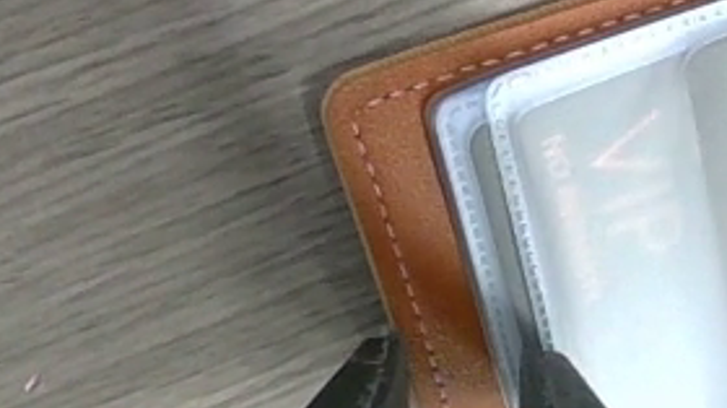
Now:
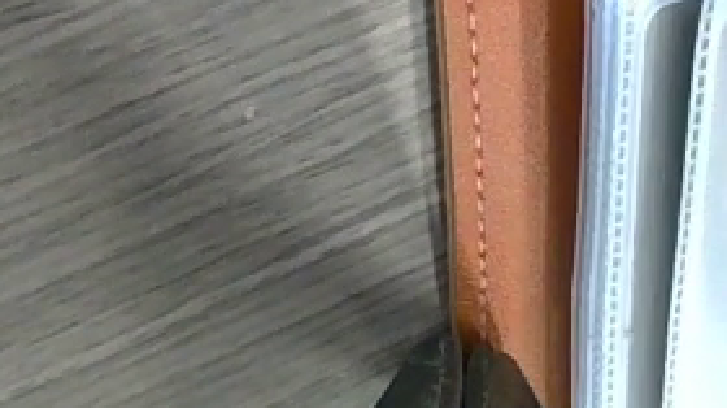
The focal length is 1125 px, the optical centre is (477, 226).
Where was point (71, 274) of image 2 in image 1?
[196, 330]
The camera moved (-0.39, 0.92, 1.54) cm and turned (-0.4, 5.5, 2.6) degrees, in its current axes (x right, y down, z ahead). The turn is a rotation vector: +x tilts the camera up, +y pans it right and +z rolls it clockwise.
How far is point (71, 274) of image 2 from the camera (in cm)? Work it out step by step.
Same point in image 1: (196, 330)
Lens distortion: small
Corrected for the turn = (196, 330) rotated by (0.4, -5.5, -2.6) degrees = (83, 340)
Shift in y = 340 − 274 = 66 px
Pixels from centre = 340 − 226 = 114 px
Depth = (focal length × move down − pixels from centre × move ahead) ÷ shift = (1125 × 0.92 − 114 × 1.54) ÷ 66 = (1035 − 175.56) ÷ 66 = 859.44 ÷ 66 = 13.0 cm
